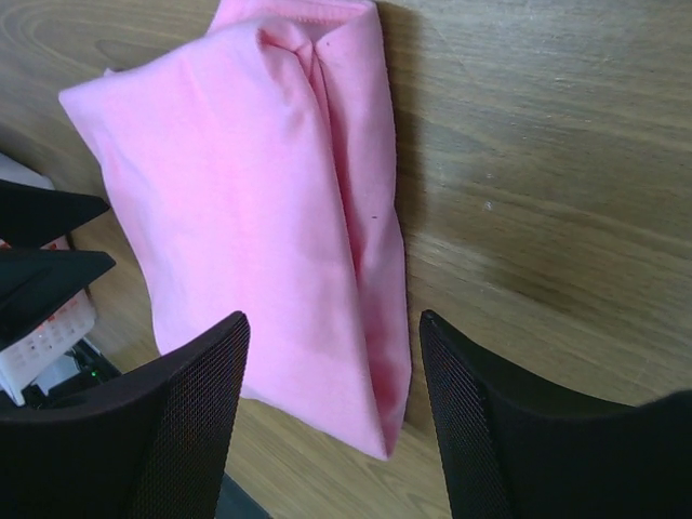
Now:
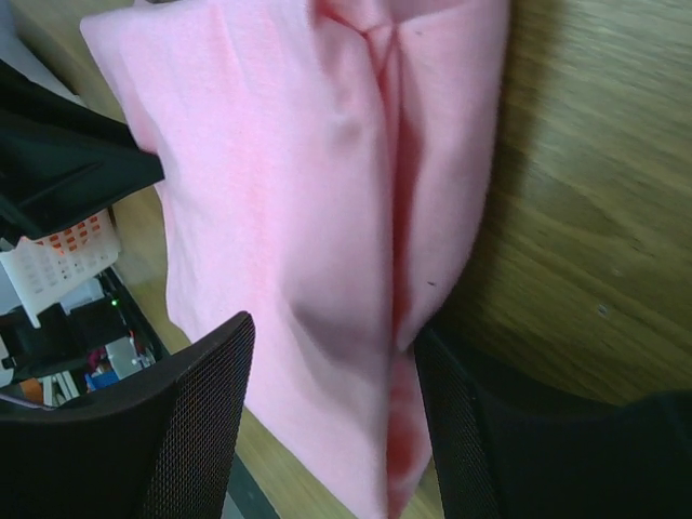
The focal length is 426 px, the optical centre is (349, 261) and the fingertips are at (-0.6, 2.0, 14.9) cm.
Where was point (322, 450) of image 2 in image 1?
[321, 394]
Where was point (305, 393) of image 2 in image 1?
[297, 343]
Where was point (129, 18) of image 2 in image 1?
[106, 83]
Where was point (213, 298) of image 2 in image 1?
[205, 301]
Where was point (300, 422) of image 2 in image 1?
[295, 375]
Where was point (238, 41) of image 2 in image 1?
[203, 81]
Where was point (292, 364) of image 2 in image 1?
[282, 325]
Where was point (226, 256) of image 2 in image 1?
[215, 260]
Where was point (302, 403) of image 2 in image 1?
[295, 355]
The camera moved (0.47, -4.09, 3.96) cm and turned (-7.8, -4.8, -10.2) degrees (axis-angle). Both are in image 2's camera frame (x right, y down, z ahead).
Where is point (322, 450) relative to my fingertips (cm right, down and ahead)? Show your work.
Match in image 1: (321, 394)
Lens distortion: small
Corrected for the turn = (321, 394) rotated by (7.8, 4.8, 10.2) degrees = (340, 329)
Parallax in y = 329 − 450 = -121 px
Pixels from centre = 329 − 261 = 68 px
Depth = (focal length × move down − pixels from centre × move ahead) / parallax = (426 × (-4.09) − 68 × 3.96) / (-121) = (-1742.34 − 269.28) / (-121) = -2011.62 / (-121) = 16.6 cm
Right of the camera = (x − centre x) × depth / focal length = (322 − 349) × 16.6 / 426 = -1.1 cm
Down from the camera = (y − centre y) × depth / focal length = (450 − 261) × 16.6 / 426 = 7.4 cm
Offset = (right, down, depth) − fingertips = (-1.1, 7.4, 16.6) − (-0.6, 2.0, 14.9) = (-0.5, 5.4, 1.7) cm
Between the fingers? no
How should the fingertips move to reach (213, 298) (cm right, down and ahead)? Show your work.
Match in image 1: (205, 301)
Lens distortion: small
Corrected for the turn = (205, 301) rotated by (7.8, 4.8, 10.2) degrees = (244, 221)
Parallax in y = 221 − 298 = -77 px
Pixels from centre = 221 − 261 = -40 px
Depth = (focal length × move down − pixels from centre × move ahead) / parallax = (426 × (-4.09) − (-40) × 3.96) / (-77) = (-1742.34 − (-158.4)) / (-77) = -1583.94 / (-77) = 20.6 cm
Right of the camera = (x − centre x) × depth / focal length = (213 − 349) × 20.6 / 426 = -6.6 cm
Down from the camera = (y − centre y) × depth / focal length = (298 − 261) × 20.6 / 426 = 1.8 cm
Offset = (right, down, depth) − fingertips = (-6.6, 1.8, 20.6) − (-0.6, 2.0, 14.9) = (-6.0, -0.2, 5.7) cm
Between the fingers? no
